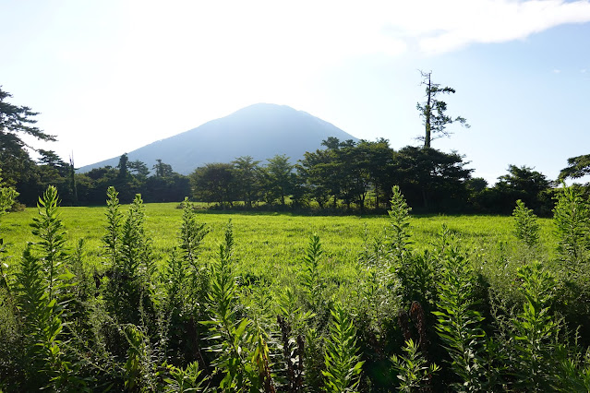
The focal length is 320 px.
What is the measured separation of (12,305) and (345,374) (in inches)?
120

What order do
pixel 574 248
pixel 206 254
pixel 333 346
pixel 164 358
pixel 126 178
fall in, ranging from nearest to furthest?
pixel 333 346
pixel 164 358
pixel 574 248
pixel 206 254
pixel 126 178

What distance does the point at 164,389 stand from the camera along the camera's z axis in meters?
2.34

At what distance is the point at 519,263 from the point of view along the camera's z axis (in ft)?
12.9

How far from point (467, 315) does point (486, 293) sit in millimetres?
1264

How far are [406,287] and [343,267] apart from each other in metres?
4.55

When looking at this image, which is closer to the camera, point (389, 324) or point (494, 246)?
point (389, 324)

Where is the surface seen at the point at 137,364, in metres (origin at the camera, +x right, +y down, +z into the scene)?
(-1.14, 1.21, 2.28)

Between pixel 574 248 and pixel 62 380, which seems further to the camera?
pixel 574 248

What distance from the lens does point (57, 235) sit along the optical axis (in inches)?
115

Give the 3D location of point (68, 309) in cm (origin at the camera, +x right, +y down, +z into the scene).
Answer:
(-223, 111, 313)

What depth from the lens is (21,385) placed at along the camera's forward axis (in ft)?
8.22

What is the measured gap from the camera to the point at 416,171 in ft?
97.0

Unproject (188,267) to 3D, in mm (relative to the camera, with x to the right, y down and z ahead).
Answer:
(-1222, 823, 3654)

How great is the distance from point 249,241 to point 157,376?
11.0 metres

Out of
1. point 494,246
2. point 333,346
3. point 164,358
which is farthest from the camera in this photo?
point 494,246

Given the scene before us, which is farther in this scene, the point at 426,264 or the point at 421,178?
the point at 421,178

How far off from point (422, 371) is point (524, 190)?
27945mm

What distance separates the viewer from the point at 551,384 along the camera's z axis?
227 cm

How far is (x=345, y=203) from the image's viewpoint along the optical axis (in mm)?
35031

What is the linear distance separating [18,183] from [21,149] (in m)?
10.2

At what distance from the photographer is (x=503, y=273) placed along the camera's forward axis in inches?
142

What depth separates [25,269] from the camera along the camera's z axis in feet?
8.11
